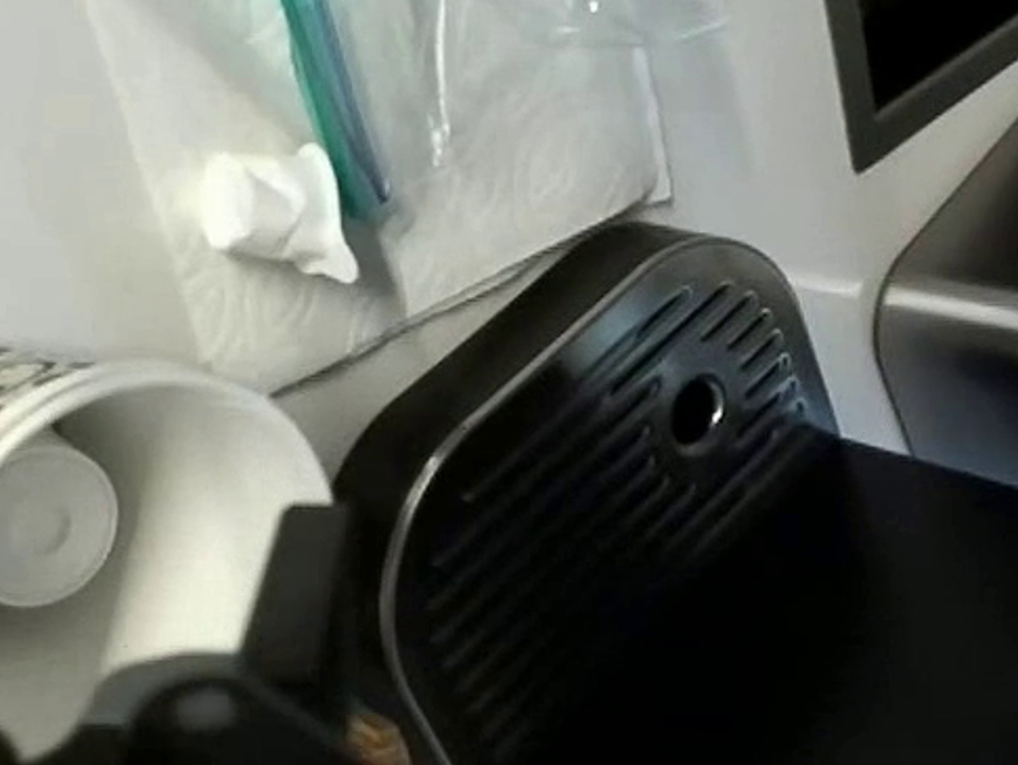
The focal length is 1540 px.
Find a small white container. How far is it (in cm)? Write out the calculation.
Location: (262, 210)
Opposite edges: (197, 227), (341, 212)
Apparent size = √((341 - 197)² + (227 - 212)²) = 145 px
Actual size ≈ 4.1 cm
Distance = focal length × actual size / apparent size = 1540 × 4.1 / 145 = 43.5 cm
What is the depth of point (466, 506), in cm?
45.8
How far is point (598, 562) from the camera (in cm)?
49.9
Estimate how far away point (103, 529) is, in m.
0.296
